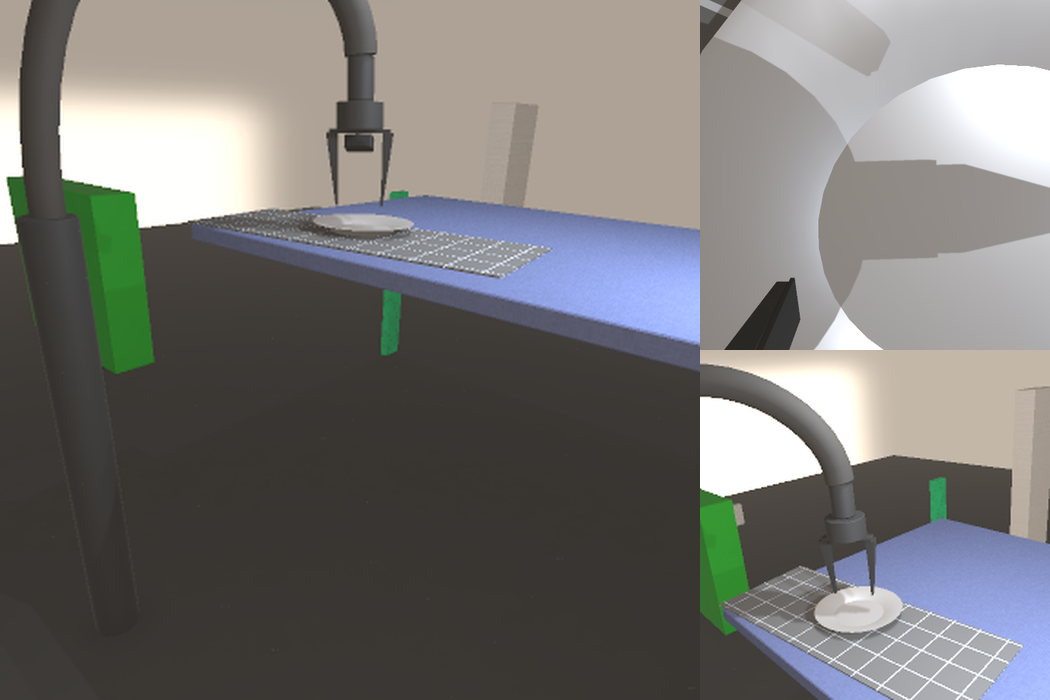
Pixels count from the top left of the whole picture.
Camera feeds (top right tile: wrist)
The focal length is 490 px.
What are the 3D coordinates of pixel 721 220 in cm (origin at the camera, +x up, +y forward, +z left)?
(-1.2, 12.9, 3.9)

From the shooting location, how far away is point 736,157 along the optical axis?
12.3 cm

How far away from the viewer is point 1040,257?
0.449 feet

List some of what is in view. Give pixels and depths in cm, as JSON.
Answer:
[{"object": "plate", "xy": [956, 172], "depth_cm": 12.9}]

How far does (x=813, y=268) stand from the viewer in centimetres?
14.1

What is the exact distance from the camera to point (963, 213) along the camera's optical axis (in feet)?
0.44

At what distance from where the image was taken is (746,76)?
0.375 ft

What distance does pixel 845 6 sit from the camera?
4.26 inches

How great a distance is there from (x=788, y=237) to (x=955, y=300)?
5.2 centimetres

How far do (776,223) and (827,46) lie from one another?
0.162 ft

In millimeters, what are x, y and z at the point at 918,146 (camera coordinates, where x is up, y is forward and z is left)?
(7, 128, -11)

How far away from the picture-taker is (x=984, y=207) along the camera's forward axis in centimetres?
13.3

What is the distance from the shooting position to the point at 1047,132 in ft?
0.41

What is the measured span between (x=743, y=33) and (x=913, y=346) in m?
0.10
